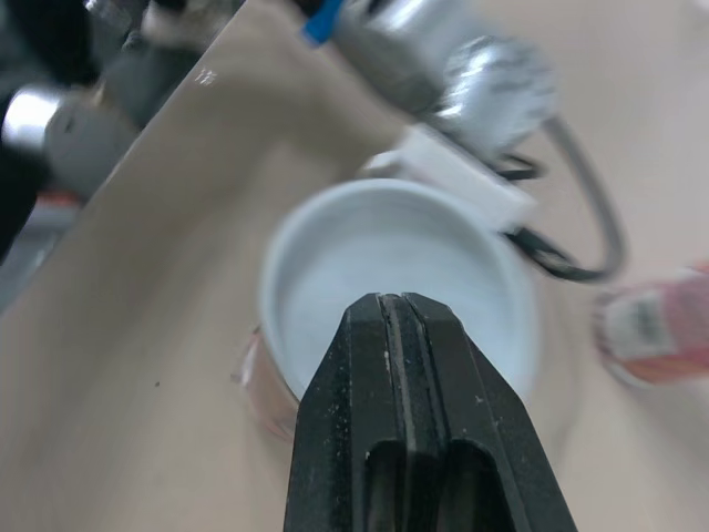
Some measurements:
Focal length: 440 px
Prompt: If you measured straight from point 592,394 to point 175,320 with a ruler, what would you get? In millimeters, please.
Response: approx. 247 millimeters

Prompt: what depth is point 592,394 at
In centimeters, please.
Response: approx. 26.7 centimeters

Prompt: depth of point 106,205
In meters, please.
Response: approx. 0.221 meters

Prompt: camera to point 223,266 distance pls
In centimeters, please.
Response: approx. 22.4 centimeters

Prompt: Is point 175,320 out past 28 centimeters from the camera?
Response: no

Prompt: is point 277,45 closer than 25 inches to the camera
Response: yes

